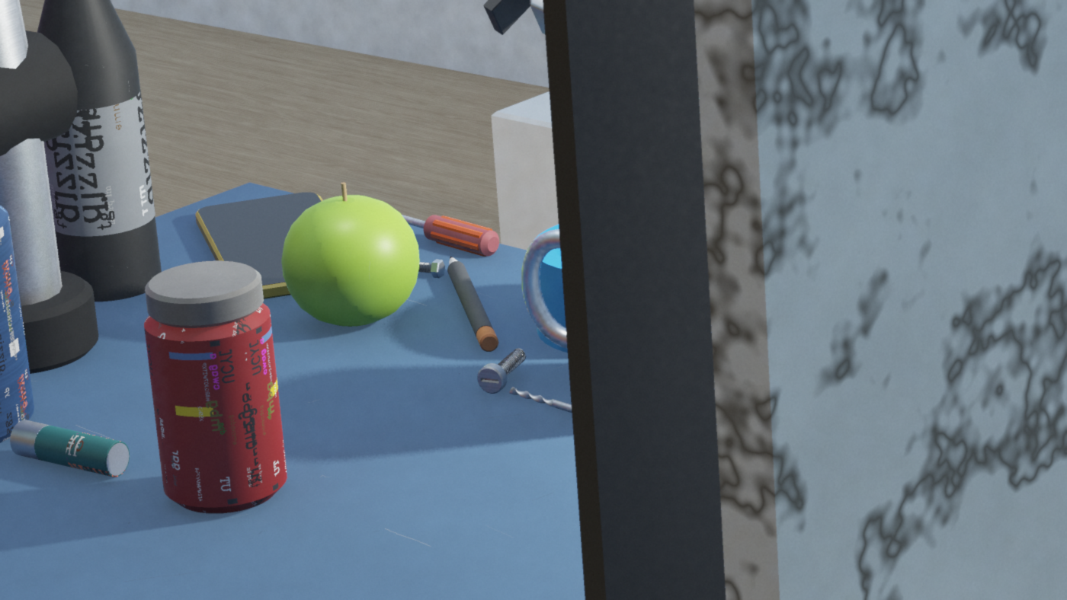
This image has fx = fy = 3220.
sensor-to-point (498,533) distance - 1.51 metres
the pen at (472,305) depth estimate - 1.77 metres
the screwdriver at (458,234)/the jar at (214,387) closer to camera - the jar
line length point (620,279) to the screwdriver at (458,234) - 0.92 metres
distance camera to point (620,279) - 0.96 metres
